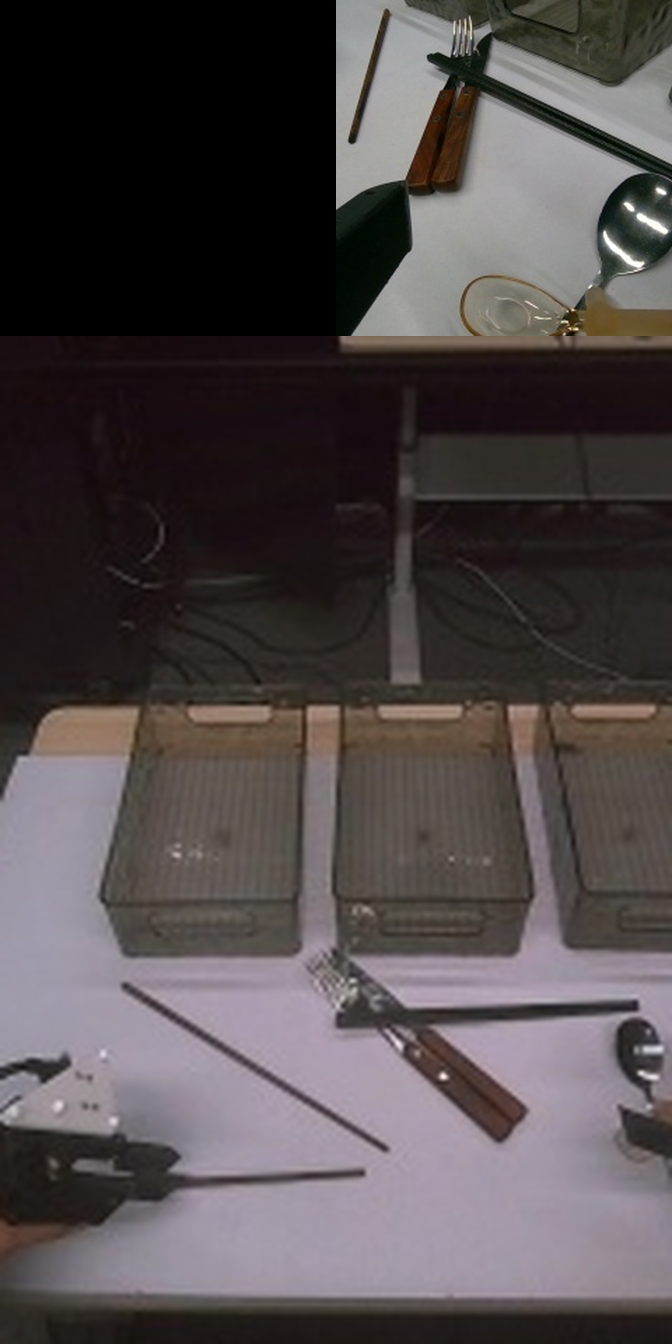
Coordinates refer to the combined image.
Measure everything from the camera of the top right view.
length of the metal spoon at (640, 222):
58 millimeters
